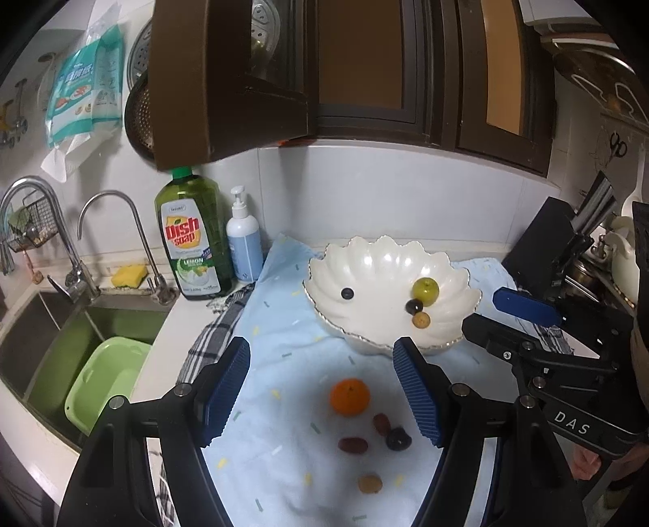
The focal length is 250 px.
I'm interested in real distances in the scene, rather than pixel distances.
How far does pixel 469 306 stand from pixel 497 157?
0.409m

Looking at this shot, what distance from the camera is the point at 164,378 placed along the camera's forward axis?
28.4 cm

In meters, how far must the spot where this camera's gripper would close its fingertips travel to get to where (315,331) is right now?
0.245

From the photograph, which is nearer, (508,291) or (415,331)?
(508,291)

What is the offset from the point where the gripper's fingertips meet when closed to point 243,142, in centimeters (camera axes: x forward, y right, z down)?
(4.8, -6.4, -14.5)

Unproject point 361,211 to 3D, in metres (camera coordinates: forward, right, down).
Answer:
(0.468, 0.077, -0.123)

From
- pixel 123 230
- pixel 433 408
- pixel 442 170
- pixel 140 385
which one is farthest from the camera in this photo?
pixel 123 230

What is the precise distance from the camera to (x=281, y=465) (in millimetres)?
204

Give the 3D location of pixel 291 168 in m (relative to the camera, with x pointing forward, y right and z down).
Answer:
(0.414, -0.053, -0.190)

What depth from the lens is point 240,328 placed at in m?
0.365

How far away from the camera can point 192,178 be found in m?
0.338

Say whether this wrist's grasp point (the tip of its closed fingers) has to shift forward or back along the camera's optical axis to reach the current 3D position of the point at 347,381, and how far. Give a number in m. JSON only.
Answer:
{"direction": "forward", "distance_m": 0.136}

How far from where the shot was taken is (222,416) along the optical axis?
74mm

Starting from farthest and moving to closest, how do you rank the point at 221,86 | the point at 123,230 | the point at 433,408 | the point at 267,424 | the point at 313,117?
the point at 123,230, the point at 313,117, the point at 267,424, the point at 221,86, the point at 433,408

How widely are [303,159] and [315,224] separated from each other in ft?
0.427

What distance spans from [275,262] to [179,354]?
244 millimetres

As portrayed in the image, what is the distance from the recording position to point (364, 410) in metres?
0.253

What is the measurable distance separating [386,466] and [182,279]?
0.420 meters

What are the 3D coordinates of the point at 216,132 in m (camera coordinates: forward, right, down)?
(0.141, -0.073, -0.099)

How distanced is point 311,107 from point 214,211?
0.240 m

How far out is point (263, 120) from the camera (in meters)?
0.204

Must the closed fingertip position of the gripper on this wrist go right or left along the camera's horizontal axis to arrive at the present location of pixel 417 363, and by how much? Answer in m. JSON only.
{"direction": "right", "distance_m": 0.039}

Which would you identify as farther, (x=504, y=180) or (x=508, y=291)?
(x=504, y=180)

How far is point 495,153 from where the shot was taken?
44.4 cm

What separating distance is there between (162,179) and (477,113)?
0.690 m

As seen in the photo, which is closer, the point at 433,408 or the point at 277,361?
the point at 433,408

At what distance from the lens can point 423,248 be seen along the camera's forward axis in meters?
0.461
